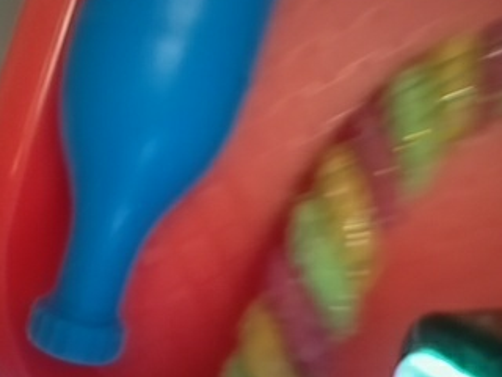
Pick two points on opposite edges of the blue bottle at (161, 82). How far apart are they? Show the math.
Physical size ≈ 3.0 cm
Edges: (70, 52), (238, 108)
Size in pixels = √((238 - 70)² + (108 - 52)²) = 177 px
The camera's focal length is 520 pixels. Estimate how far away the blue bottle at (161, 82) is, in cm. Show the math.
Depth = focal length × physical size / size in pixels = 520 × 3.0 / 177 = 8.8 cm
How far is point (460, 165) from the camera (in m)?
0.107
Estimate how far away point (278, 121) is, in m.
0.107
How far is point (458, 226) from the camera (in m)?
0.107
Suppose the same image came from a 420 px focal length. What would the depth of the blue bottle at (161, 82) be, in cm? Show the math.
Depth = focal length × physical size / size in pixels = 420 × 3.0 / 177 = 7.1 cm
